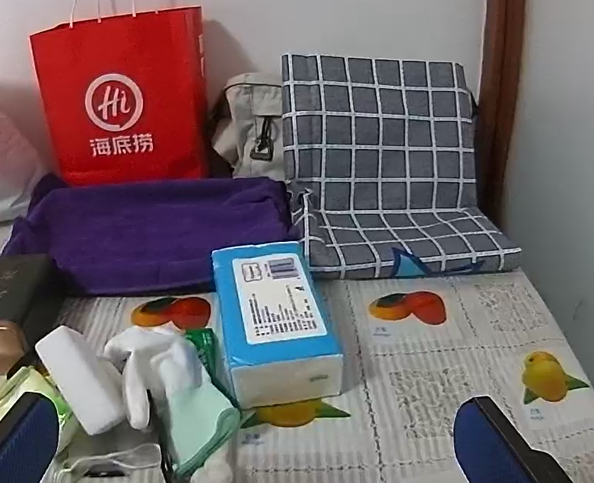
Check which of the spot at pixel column 586, row 368 and the spot at pixel column 111, row 401 is farther from the camera.
spot at pixel column 586, row 368
Of the spot at pixel column 155, row 419 and the spot at pixel column 465, row 43, which lies nearer to the camera?
spot at pixel column 155, row 419
Less than 20cm from the camera: is that where the spot at pixel column 500, row 347 is? Yes or no?
No.
Need depth of the spot at pixel column 313, row 70 from the camera. In centimetres, please. Roughly is fine. Digits only.
59
Report the depth value at the spot at pixel column 293, row 95. In centimetres, please. Roughly is fine. Digits only.
58
